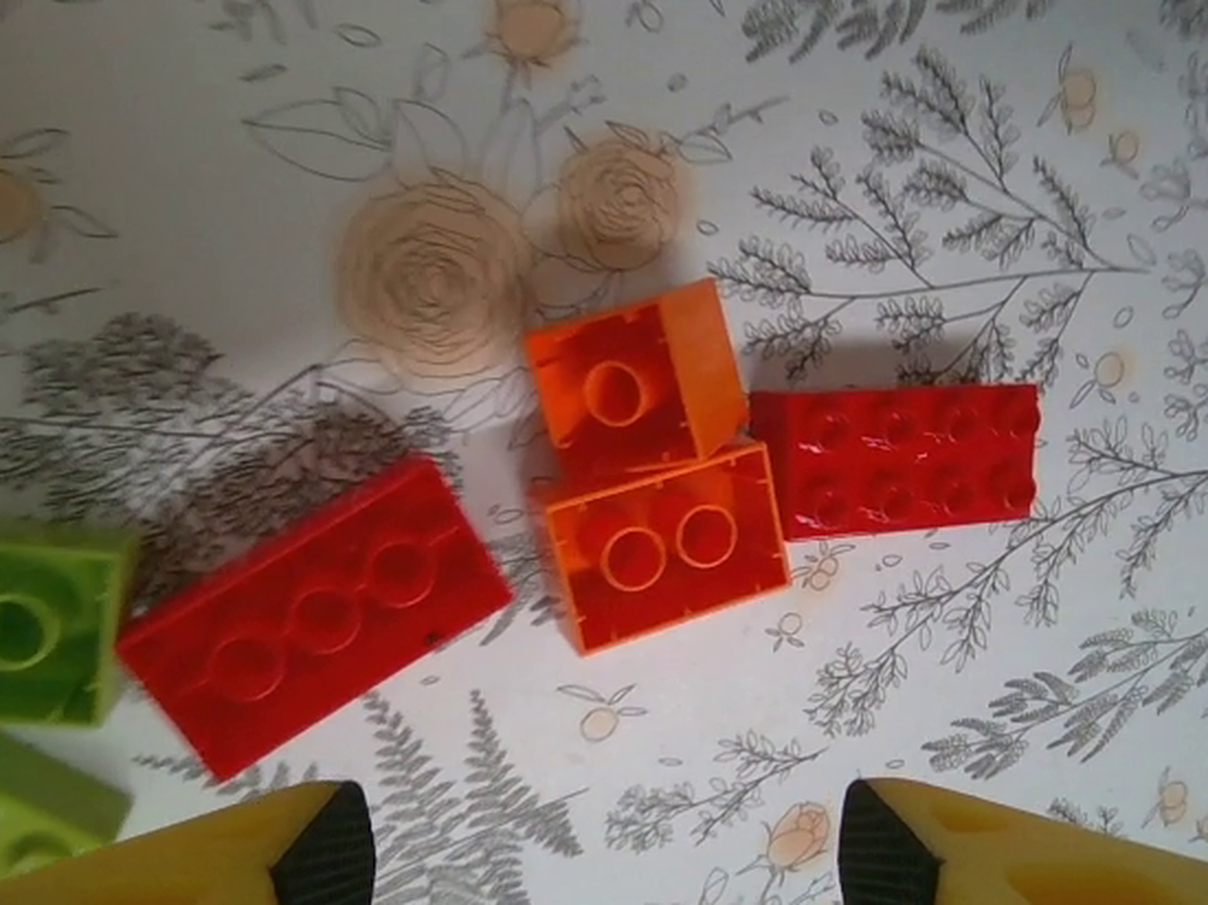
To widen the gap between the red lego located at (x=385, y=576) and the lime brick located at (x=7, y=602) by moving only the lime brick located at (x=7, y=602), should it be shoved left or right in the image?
left
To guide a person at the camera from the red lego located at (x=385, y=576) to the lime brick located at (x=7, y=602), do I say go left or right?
left
